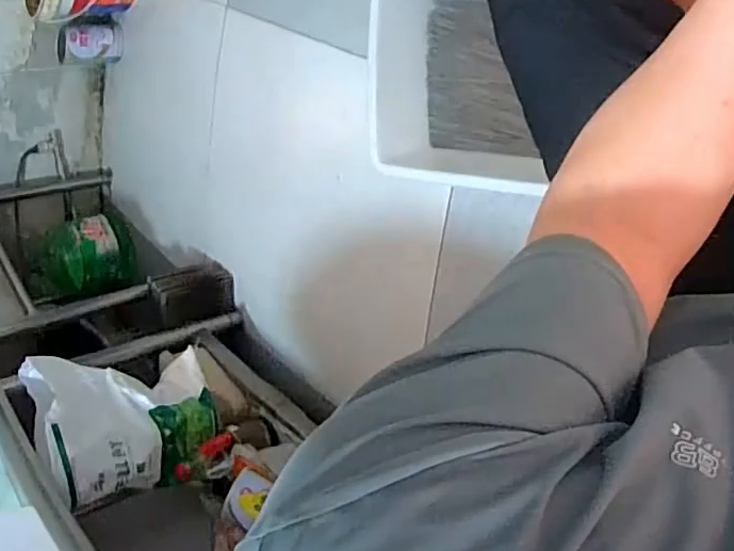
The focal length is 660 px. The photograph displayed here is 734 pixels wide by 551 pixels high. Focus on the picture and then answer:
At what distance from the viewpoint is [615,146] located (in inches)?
12.51

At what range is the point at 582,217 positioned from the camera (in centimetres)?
32.6

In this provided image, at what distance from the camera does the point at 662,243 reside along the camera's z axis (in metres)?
0.325

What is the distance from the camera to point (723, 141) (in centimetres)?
30.8

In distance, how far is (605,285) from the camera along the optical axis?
29.9cm

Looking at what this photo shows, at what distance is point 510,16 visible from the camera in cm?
43.4

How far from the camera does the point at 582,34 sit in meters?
0.409

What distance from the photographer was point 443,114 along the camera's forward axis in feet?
3.592
